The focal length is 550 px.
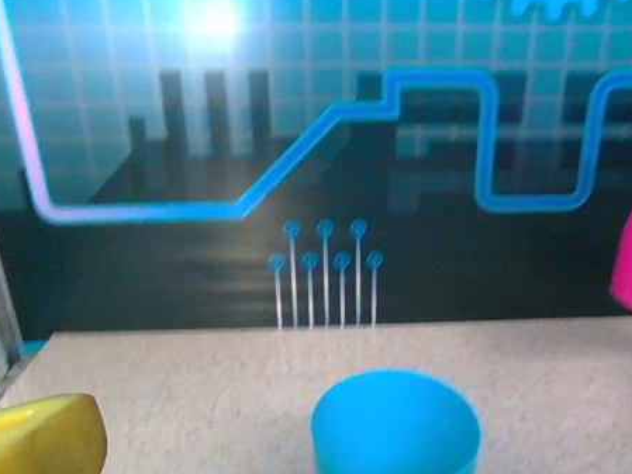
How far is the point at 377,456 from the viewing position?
297 mm

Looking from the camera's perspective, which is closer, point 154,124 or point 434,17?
point 434,17

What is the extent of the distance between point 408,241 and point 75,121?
1.220 ft

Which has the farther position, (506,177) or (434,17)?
(506,177)

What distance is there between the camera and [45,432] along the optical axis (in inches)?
3.30

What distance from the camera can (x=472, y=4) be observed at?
51.7 cm

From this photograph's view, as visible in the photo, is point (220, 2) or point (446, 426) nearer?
point (446, 426)

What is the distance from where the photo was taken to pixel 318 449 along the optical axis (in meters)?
0.257

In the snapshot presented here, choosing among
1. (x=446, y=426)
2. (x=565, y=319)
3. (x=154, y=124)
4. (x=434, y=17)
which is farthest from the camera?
(x=565, y=319)

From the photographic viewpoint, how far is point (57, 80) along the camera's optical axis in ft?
1.841

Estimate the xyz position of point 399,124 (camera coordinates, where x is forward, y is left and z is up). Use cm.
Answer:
(56.4, -8.7, 11.7)

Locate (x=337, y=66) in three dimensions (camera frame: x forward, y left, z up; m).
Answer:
(0.545, -0.022, 0.170)

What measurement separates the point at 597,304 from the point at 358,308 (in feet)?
0.957

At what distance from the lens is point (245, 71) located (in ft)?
1.802

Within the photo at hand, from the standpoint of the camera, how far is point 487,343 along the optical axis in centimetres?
60.7

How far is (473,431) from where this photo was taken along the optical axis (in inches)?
10.45

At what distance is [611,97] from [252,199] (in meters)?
0.396

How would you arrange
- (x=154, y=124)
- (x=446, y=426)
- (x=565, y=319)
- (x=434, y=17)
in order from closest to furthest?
1. (x=446, y=426)
2. (x=434, y=17)
3. (x=154, y=124)
4. (x=565, y=319)

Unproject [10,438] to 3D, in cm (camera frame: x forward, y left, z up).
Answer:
(7.9, 4.2, -2.8)

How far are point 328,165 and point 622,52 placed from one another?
325 millimetres

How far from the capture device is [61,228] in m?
0.623

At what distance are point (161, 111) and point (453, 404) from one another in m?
0.424

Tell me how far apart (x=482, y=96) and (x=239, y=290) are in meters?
0.343
